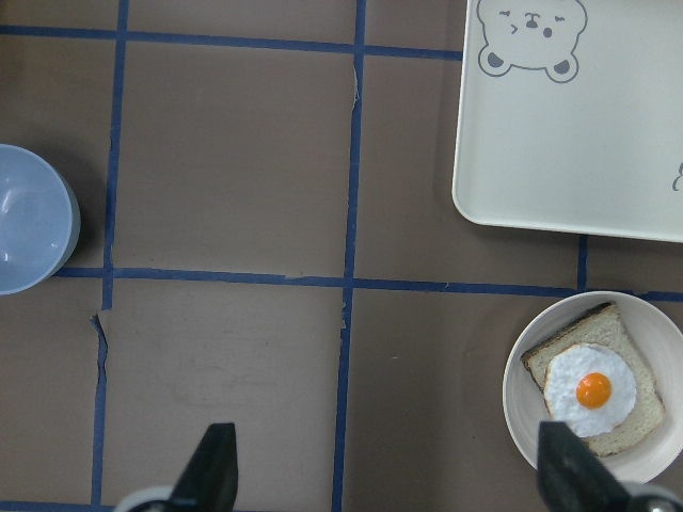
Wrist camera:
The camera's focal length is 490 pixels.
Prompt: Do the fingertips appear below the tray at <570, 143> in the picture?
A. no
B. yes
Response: B

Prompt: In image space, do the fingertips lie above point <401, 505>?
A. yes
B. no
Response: A

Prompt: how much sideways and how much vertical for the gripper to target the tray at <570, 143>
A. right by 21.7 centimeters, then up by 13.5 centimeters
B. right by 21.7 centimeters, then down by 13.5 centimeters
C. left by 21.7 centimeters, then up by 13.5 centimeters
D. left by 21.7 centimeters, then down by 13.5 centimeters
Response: A

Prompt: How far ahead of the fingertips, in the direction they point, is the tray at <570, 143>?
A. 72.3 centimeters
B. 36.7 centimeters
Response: B

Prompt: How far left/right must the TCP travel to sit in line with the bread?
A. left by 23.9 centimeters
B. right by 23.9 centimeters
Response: B

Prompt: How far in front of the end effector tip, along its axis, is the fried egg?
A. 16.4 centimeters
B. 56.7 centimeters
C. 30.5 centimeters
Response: C

